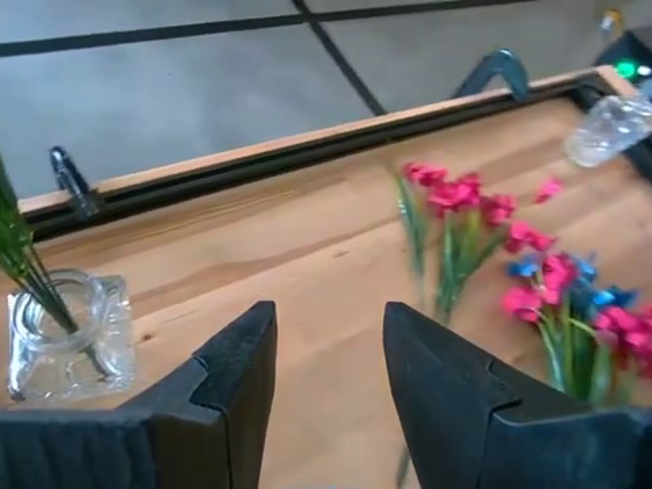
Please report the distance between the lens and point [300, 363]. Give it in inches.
14.8 inches

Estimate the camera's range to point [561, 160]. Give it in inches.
25.3 inches

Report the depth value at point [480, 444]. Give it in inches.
2.5 inches

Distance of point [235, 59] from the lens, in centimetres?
182.0 centimetres

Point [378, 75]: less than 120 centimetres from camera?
nope

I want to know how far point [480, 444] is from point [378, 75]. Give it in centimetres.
216.4 centimetres

